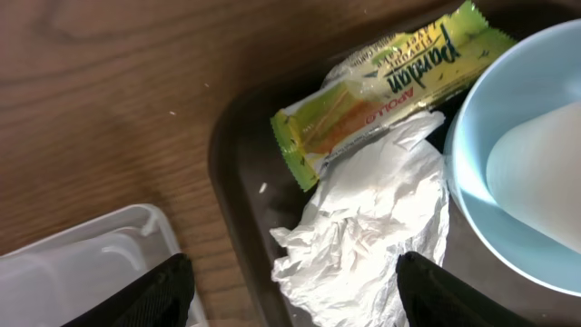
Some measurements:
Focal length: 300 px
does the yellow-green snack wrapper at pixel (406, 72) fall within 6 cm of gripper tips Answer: Nope.
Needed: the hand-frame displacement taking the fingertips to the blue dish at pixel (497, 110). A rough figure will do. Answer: Right by 12 cm, then up by 3 cm, then forward by 9 cm.
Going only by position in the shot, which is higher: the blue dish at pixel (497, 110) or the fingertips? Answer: The blue dish at pixel (497, 110).
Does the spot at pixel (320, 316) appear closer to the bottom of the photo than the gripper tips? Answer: Yep.
